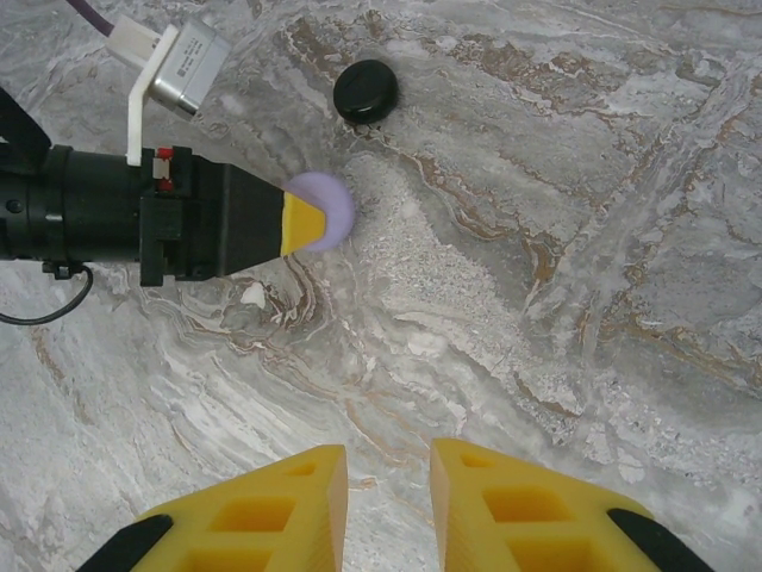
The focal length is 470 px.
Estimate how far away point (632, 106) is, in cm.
28.2
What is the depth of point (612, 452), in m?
0.236
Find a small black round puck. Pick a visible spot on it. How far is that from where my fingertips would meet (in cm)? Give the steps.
Where the fingertips would meet: at (388, 462), depth ≈ 9.4 cm
Small black round puck: at (366, 89), depth ≈ 33.1 cm
Ahead = object depth - fingertip depth = 33.1 - 9.4 = 23.7 cm
Right of the fingertips ≈ -1.3 cm
Down from the fingertips ≈ -17.5 cm
Total distance = √(ahead² + right² + down²) = √(23.7² + (-1.3)² + (-17.5)²) = 29.5 cm
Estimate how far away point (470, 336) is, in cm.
27.7
